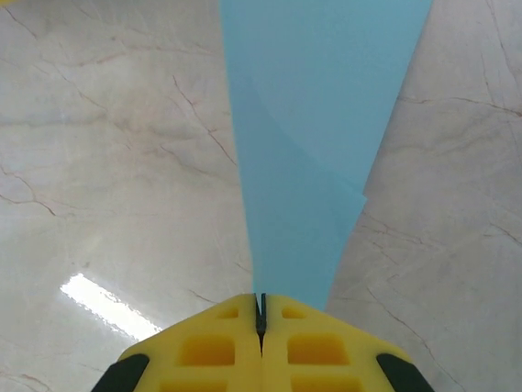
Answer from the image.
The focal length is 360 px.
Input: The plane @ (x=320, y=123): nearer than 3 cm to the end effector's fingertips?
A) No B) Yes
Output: A) No
